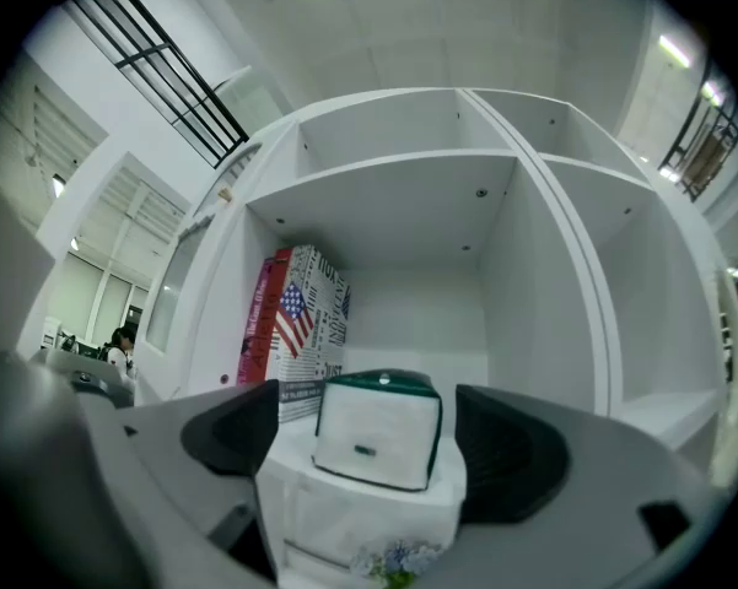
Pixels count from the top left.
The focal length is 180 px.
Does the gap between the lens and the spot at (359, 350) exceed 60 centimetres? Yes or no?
No.
